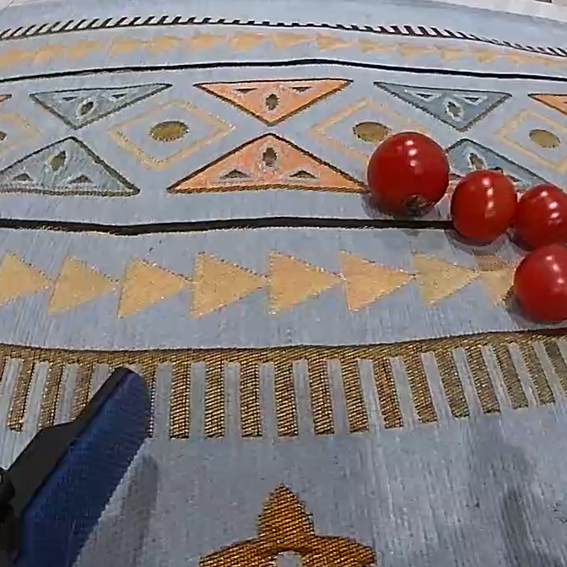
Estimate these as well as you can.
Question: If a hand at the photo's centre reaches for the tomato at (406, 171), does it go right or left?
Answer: right

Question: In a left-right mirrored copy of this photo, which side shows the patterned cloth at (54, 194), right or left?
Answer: right

